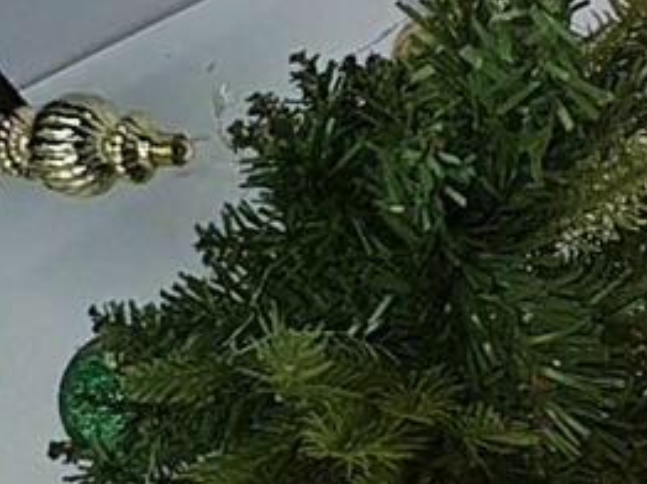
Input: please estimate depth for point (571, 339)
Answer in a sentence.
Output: The range from the camera to point (571, 339) is 8.5 in.
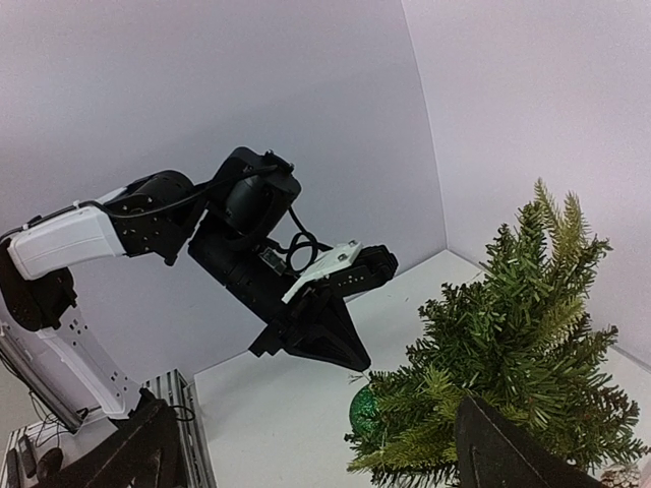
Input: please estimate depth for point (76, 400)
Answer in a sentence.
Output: The range from the camera to point (76, 400) is 25.0 in.
